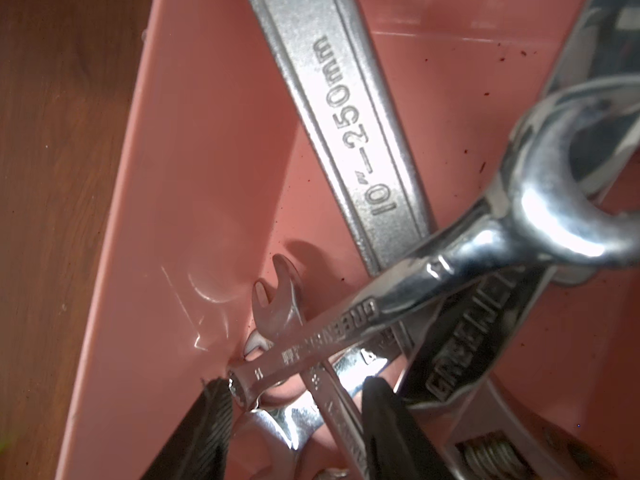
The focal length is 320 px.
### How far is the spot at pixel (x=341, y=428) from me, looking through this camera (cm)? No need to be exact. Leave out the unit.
11

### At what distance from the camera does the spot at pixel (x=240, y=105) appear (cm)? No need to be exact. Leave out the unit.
11

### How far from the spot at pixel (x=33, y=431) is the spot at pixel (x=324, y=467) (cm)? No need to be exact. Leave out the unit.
24

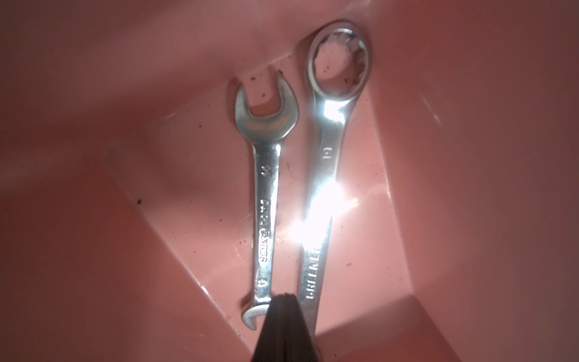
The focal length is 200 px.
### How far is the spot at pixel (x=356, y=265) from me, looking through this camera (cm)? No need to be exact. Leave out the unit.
14

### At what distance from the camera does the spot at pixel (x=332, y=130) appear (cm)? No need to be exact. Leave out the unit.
11

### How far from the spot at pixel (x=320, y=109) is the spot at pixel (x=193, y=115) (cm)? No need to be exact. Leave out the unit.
6

